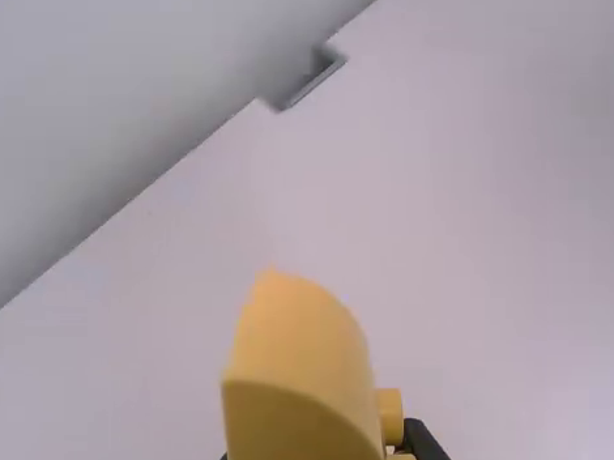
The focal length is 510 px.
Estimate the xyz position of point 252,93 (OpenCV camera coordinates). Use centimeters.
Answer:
(-4.2, -10.6, 40.8)

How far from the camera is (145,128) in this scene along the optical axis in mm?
372

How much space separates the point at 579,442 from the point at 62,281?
321mm

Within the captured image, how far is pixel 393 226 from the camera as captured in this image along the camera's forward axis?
293 mm

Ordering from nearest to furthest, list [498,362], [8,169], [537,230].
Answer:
[498,362] < [537,230] < [8,169]

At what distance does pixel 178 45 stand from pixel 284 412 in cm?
33.3

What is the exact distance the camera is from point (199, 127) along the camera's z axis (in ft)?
1.304

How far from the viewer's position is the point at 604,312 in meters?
0.233

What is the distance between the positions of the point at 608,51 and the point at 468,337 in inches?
8.06

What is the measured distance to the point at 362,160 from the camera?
1.067ft

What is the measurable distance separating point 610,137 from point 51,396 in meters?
0.356

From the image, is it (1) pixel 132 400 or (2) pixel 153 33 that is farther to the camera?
(2) pixel 153 33

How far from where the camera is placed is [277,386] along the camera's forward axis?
0.207ft

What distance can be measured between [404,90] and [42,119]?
23.1cm

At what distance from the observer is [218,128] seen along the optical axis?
1.261 feet

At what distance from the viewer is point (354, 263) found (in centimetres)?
28.7

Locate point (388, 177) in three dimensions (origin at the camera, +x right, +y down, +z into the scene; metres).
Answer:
(0.050, -0.032, 0.312)

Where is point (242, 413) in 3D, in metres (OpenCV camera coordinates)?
(-0.008, 0.023, 0.064)

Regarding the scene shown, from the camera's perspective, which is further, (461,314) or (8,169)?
(8,169)

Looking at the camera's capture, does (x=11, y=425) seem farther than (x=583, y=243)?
Yes

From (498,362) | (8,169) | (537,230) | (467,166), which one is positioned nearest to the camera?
(498,362)

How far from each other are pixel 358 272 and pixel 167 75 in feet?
0.634

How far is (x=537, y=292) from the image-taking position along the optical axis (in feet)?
0.813
